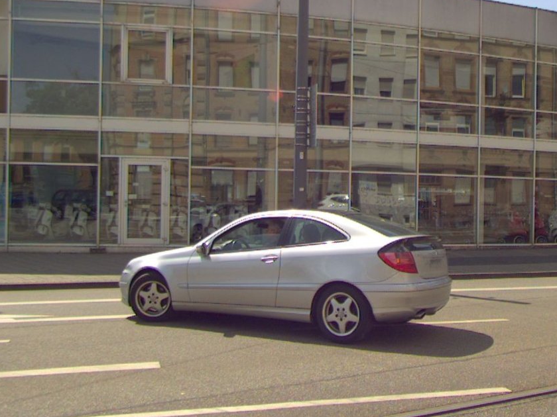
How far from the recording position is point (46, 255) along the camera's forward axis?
14.3 meters

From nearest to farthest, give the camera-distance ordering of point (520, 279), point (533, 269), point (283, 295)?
point (283, 295)
point (520, 279)
point (533, 269)

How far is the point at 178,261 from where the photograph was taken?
26.5ft

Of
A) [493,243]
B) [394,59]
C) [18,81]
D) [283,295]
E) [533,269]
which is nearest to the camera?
[283,295]

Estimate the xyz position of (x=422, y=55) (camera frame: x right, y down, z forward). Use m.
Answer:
(4.83, -4.90, 21.40)

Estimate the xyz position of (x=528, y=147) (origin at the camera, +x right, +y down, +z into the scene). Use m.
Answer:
(7.59, -1.77, 19.36)

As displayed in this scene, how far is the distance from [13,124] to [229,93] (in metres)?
5.60

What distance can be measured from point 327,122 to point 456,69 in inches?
377

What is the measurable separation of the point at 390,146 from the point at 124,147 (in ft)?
25.2

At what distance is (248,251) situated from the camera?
7.54 meters

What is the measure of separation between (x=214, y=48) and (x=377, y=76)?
6.89 meters

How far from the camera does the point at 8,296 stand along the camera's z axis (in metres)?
9.72

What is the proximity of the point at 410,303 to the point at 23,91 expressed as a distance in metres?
13.1

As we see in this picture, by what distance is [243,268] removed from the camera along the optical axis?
7.58m

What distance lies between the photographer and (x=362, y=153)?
20202mm

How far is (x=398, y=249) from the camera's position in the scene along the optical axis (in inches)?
260

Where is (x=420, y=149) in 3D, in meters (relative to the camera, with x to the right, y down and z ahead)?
(4.32, -1.73, 19.54)

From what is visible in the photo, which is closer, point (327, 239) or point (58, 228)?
point (327, 239)

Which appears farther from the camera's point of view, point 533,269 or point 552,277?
point 533,269

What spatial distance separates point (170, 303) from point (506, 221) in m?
14.8

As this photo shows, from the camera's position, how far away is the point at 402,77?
25.5 metres

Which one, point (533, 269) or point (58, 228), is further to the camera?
point (58, 228)

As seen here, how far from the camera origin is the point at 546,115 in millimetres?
20575
